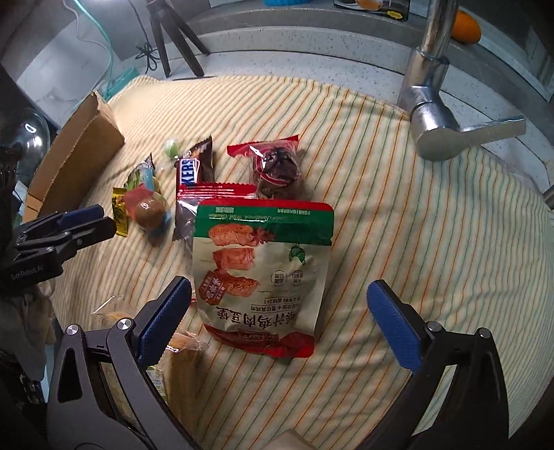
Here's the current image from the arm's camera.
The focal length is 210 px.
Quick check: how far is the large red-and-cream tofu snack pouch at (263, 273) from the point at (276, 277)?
0.7 cm

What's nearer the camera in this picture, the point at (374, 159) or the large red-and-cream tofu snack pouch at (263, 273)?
the large red-and-cream tofu snack pouch at (263, 273)

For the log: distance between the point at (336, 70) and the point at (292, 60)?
7.4 cm

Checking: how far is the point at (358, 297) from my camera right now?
12.0 cm

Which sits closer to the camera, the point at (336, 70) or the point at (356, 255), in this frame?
the point at (356, 255)

